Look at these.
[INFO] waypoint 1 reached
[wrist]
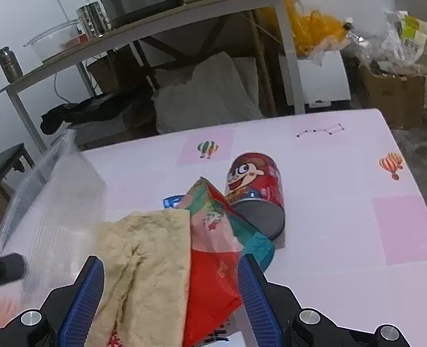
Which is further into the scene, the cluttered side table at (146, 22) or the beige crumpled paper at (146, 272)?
The cluttered side table is farther.
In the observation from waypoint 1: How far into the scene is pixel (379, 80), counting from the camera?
Its depth is about 3.7 feet.
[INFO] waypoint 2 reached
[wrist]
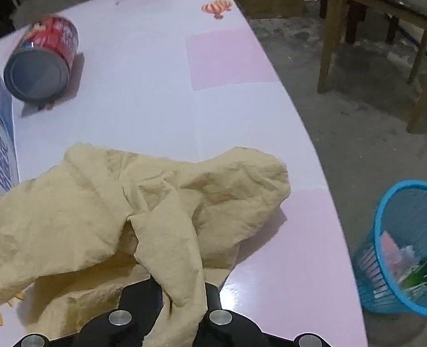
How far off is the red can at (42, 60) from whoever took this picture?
The red can at (42, 60) sits about 0.6 feet away.
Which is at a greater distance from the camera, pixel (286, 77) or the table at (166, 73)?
It would be pixel (286, 77).
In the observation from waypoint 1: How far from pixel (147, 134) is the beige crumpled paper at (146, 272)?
About 3.6 feet, straight-line.
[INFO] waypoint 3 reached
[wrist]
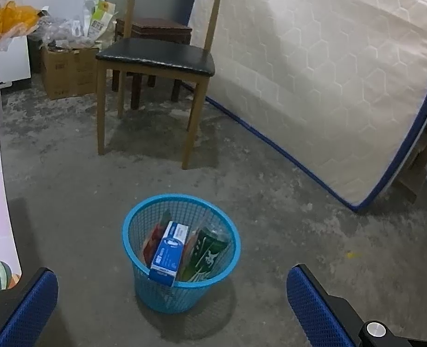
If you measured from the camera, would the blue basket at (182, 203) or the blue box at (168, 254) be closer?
It looks like the blue box is nearer.
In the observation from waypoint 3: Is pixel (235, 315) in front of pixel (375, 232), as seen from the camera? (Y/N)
Y
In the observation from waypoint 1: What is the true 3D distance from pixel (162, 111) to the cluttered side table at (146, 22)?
1.8 feet
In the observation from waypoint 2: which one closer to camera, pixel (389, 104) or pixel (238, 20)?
Pixel (238, 20) is closer to the camera.
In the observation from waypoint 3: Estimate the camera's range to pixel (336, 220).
Around 3.7 feet.
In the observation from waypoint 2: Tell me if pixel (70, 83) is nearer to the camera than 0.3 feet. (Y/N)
N
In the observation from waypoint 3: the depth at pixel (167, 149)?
It's roughly 3.9 feet from the lens.
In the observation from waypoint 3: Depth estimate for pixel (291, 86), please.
It's about 4.3 feet away.
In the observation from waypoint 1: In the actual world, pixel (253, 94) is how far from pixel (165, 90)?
I get 1.4 feet.
